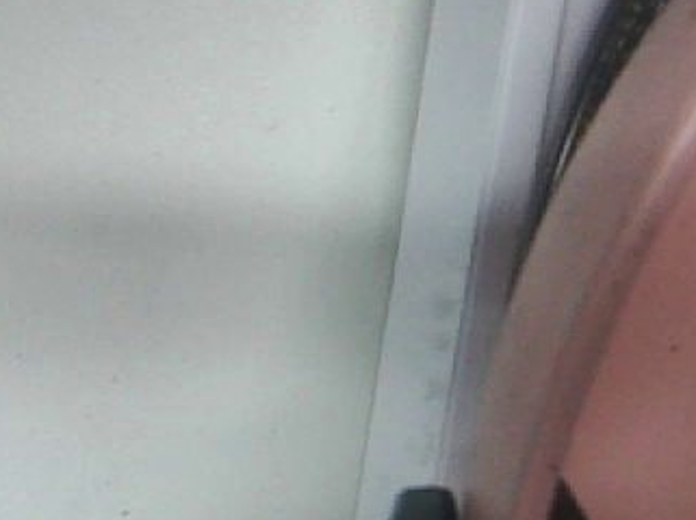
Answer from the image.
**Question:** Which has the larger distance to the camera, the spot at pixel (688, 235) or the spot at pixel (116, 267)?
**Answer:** spot at pixel (116, 267)

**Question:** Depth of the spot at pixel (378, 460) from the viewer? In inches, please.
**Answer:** 7.6

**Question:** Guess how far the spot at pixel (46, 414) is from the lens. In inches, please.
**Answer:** 7.5

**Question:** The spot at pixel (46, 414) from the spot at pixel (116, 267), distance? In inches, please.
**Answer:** 1.1

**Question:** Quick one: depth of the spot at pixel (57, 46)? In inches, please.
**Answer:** 7.1

